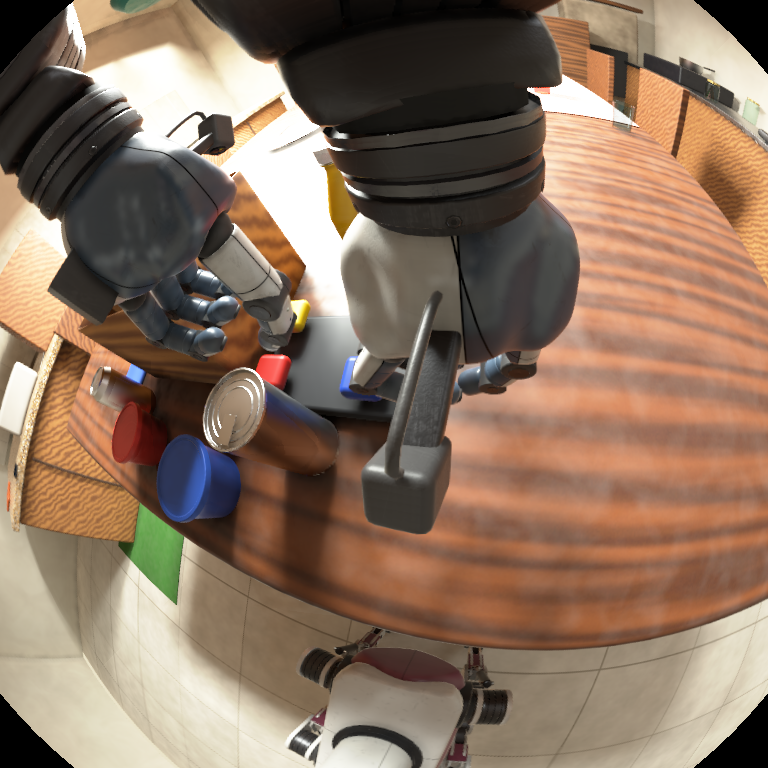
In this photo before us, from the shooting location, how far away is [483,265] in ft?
0.227

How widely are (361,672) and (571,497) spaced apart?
1.723 feet

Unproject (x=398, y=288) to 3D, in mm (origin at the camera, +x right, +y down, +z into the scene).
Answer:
(4, -28, 83)

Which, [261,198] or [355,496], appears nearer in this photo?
[355,496]

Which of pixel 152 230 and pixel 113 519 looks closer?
pixel 152 230

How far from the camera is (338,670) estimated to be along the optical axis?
0.420 meters

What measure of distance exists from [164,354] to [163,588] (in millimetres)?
1793

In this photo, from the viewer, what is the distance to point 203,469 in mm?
265

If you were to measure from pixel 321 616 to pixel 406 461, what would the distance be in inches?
49.50

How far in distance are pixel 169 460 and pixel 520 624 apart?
1.369ft

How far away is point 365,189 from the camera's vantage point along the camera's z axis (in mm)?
61

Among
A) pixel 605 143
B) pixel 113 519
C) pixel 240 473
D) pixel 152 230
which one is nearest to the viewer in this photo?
pixel 152 230

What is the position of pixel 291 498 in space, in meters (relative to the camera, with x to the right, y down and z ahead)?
(-0.102, 0.126, 0.300)

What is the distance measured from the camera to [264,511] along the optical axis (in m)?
0.302

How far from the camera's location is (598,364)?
0.258 metres

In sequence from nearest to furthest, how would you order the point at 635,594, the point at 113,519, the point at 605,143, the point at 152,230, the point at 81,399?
the point at 152,230 < the point at 635,594 < the point at 605,143 < the point at 81,399 < the point at 113,519

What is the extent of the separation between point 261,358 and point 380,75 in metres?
0.336

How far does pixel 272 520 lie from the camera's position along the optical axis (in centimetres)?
29.5

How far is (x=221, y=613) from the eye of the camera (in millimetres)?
994

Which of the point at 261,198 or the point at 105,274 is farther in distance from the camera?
the point at 261,198

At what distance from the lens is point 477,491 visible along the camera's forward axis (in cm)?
25.1

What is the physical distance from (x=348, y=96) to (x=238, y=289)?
0.108 meters

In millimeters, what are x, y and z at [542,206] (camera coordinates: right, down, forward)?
(47, -53, 69)
